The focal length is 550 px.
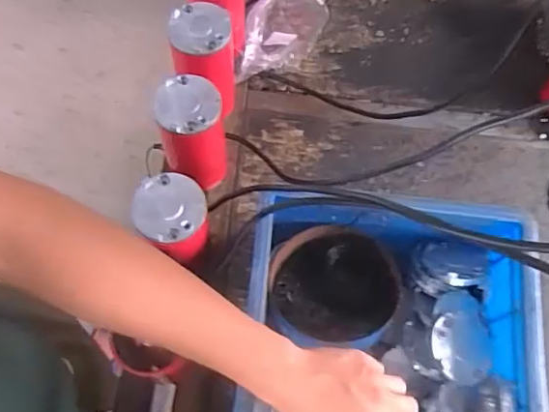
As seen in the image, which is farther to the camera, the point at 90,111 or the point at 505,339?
the point at 90,111

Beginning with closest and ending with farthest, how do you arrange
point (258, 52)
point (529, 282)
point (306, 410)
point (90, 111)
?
point (306, 410) → point (529, 282) → point (258, 52) → point (90, 111)

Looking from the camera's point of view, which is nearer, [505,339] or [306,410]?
[306,410]

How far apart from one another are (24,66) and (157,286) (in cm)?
170.4

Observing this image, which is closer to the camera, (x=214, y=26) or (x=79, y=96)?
(x=214, y=26)

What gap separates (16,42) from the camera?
6.057 ft

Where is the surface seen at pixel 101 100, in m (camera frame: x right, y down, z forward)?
(-0.567, -0.348, 1.772)

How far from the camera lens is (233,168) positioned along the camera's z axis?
0.78 m

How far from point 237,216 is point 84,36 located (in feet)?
4.66

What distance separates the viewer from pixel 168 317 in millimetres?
418

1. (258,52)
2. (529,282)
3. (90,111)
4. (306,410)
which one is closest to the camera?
(306,410)

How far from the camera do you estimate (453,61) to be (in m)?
0.84

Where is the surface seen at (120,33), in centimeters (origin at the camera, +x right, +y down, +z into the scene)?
(-53.8, -60.2, 188.4)

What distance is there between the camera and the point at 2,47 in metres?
1.85

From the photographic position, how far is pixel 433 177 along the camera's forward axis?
0.79m

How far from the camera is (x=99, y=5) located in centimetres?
192.0

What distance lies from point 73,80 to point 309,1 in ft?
3.94

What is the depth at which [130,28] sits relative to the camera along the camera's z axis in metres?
1.89

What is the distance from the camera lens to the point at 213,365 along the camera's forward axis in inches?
17.39

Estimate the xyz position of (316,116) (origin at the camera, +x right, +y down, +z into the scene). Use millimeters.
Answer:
(61, -131, 804)

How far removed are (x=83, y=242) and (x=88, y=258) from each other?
0.040 feet

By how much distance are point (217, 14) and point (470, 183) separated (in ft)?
1.36

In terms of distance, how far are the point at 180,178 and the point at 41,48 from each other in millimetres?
1554
